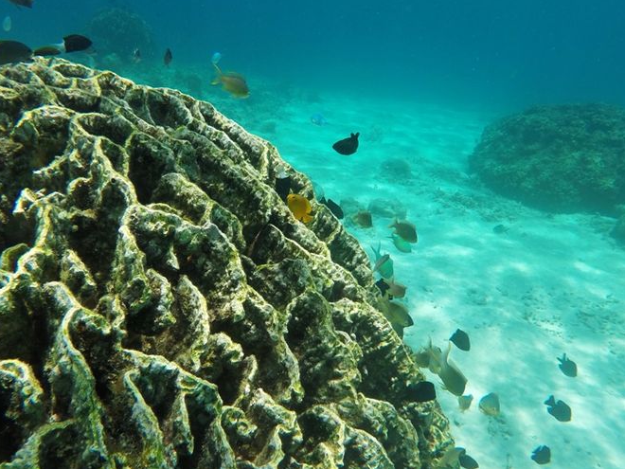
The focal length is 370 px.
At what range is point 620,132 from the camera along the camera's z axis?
18.9 metres

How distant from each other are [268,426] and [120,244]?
4.22ft

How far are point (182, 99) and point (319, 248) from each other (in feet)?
6.81

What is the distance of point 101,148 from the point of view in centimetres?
230

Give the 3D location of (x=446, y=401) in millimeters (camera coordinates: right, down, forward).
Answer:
(2743, 3417, 7664)

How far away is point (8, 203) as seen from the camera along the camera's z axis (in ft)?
7.89

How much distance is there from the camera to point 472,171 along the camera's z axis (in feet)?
73.4

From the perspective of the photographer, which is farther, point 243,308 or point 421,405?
point 421,405

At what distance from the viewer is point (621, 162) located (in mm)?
18289

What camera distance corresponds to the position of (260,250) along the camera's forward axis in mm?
2931

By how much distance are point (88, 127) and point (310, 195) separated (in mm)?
2310

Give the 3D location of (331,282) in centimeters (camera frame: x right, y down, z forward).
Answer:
(16, 40, 309)

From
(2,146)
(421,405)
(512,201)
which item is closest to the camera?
(2,146)

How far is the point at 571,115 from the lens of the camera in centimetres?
2028

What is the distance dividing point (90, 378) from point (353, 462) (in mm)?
1936

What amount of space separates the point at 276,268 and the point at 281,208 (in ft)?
2.24

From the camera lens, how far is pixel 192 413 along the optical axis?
1724 mm

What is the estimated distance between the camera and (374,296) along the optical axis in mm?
4528

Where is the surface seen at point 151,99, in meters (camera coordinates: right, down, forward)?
(-1.60, -1.34, 3.62)

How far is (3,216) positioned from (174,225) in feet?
3.91

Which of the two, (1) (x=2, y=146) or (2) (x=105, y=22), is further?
(2) (x=105, y=22)

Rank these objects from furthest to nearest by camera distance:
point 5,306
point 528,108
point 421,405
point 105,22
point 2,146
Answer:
point 105,22
point 528,108
point 421,405
point 2,146
point 5,306

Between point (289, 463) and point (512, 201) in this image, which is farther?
point (512, 201)
